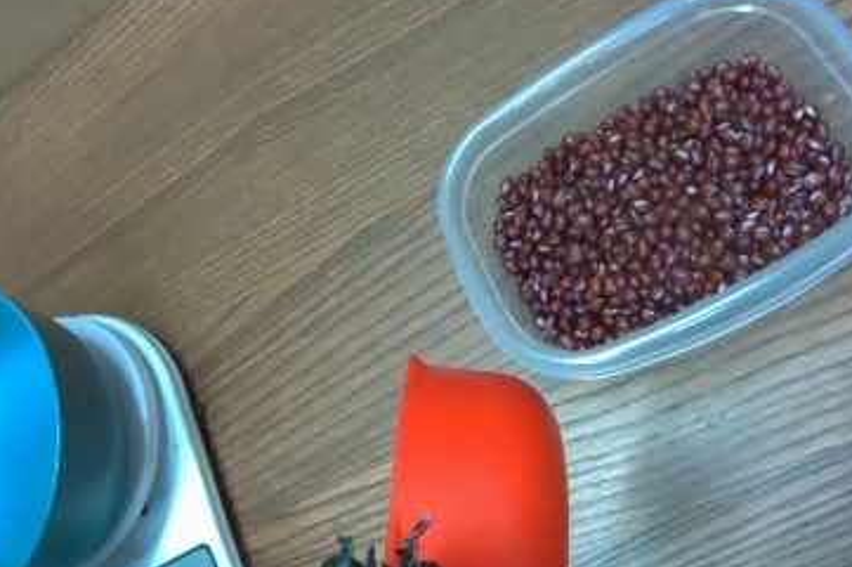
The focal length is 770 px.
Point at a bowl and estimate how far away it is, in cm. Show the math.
Position in the image: (735, 15)
Edge pixels: (587, 45), (757, 318)
Size in pixels = √((757 − 587)² + (318 − 45)²) = 322 px
Physical size ≈ 12.1 cm
Distance from the camera = focal length × physical size / size in pixels = 770 × 12.1 / 322 = 28.9 cm
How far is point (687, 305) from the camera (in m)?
0.289
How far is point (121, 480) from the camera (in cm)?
38.0
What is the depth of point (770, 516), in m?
0.304
